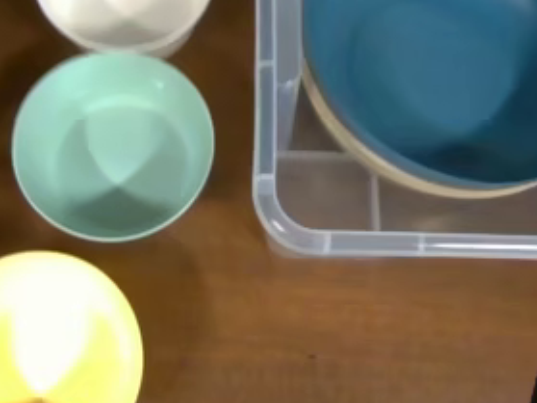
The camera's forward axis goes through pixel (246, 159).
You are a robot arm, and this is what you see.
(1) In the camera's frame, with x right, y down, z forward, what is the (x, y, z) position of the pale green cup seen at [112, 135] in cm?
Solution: -8.9, -1.6, 42.0
